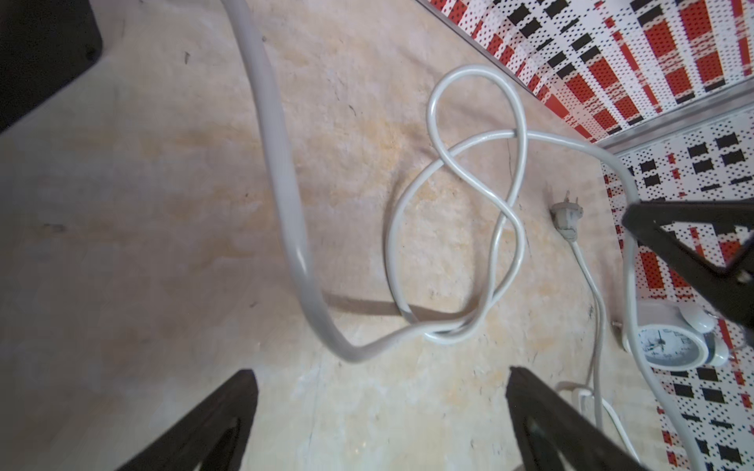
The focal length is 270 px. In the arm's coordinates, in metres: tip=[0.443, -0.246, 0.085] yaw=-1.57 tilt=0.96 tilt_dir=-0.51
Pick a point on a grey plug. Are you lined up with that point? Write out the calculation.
Grey plug: at (566, 211)
Going straight down, the gripper lands at: (313, 364)
Gap right in the picture ~ 0.319 m
Gap up in the picture ~ 0.151 m
Picture right, in the arm's axes = (cos(yaw), sin(yaw)) = (cos(-1.57), sin(-1.57)) = (0.001, -1.000)
Picture up, in the arm's axes = (-sin(yaw), cos(yaw)) = (1.000, 0.001)
Move = gap right * picture right + gap up * picture up = 0.319 * (0.001, -1.000) + 0.151 * (1.000, 0.001) = (0.151, -0.319) m
New position = tip + move = (0.443, -0.246) + (0.151, -0.319) = (0.594, -0.565) m
Distance to move = sqrt(0.151**2 + (-0.319)**2) = 0.353 m
Lined up (within 0.02 m)? 0.353 >= 0.02, so no
